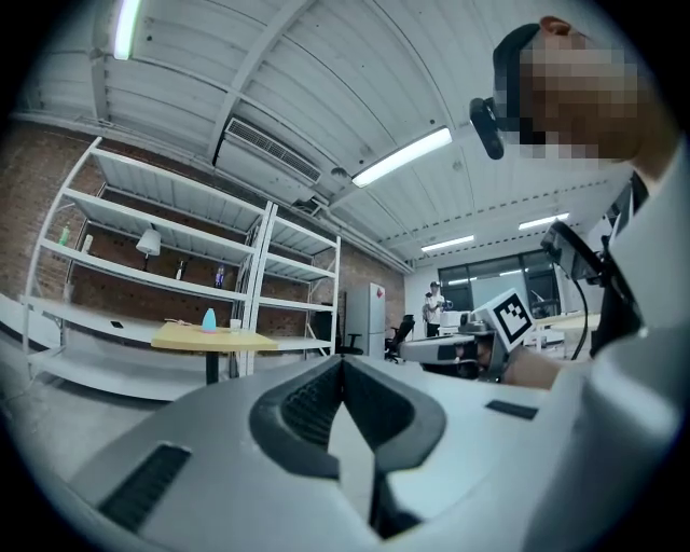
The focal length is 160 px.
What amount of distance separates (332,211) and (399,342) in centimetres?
279.9

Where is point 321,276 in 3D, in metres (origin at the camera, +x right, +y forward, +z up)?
(-0.286, 2.083, -0.009)

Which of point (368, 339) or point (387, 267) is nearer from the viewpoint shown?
point (368, 339)

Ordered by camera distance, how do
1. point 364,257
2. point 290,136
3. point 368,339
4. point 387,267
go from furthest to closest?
point 387,267, point 364,257, point 368,339, point 290,136

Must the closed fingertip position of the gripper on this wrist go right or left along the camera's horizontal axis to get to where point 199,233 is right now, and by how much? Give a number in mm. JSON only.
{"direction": "left", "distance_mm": 1144}

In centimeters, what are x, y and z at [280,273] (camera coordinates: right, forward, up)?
(-84.4, 209.6, 3.4)

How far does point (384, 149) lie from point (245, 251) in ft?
6.544

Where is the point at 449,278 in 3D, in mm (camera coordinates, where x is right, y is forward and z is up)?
(3284, 4580, -89)

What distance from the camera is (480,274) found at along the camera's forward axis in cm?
397.6

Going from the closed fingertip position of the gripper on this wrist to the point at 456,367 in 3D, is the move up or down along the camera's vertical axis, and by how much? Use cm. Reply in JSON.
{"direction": "down", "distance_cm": 6.7}

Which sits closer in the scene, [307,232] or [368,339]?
[307,232]

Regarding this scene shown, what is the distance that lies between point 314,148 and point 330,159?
0.867ft

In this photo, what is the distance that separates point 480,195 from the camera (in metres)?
2.172

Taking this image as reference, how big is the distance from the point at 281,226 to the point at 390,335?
12.259 ft

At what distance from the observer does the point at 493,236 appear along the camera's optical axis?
3.308 metres

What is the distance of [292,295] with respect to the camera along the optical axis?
2283mm

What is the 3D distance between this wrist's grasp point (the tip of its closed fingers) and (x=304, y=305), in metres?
1.623

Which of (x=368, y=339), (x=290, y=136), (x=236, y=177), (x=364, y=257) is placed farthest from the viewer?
(x=364, y=257)

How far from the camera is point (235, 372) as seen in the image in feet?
4.347

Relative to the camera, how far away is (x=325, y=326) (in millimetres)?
2378

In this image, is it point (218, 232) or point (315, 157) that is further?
point (315, 157)

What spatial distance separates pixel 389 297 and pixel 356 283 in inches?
58.61

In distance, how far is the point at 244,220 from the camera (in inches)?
63.19

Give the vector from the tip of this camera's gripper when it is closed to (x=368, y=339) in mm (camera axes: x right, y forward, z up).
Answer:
(377, 2369, -956)

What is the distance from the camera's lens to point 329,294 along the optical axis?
2.814 m

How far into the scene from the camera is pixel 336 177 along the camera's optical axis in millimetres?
1774

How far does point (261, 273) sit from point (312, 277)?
0.876m
